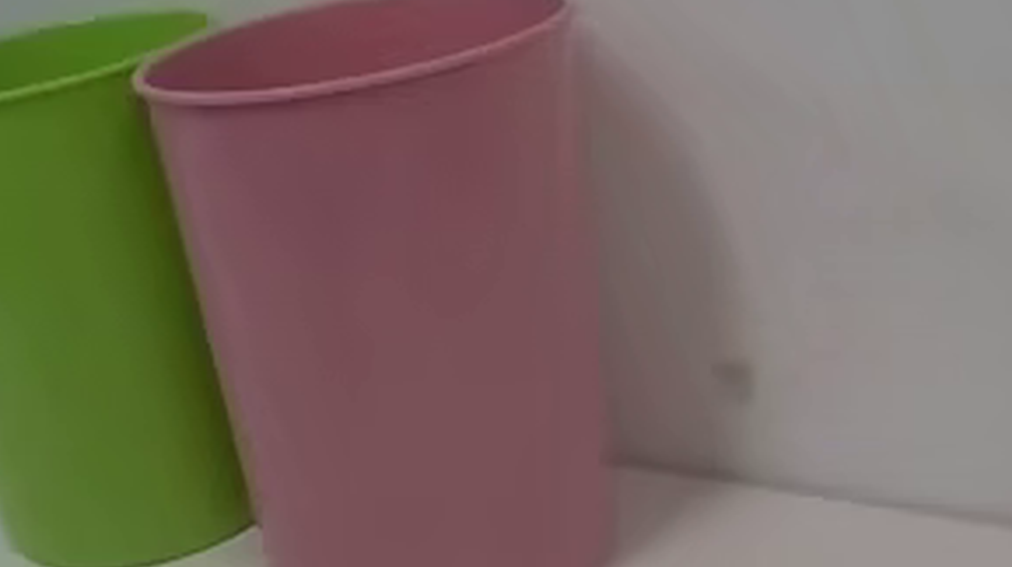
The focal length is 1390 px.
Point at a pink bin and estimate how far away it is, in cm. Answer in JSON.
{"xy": [397, 271], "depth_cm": 46.4}
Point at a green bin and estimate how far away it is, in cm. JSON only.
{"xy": [40, 232], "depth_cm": 55.4}
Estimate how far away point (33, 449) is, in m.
0.607
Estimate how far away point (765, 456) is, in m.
0.588
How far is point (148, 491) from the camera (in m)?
0.608
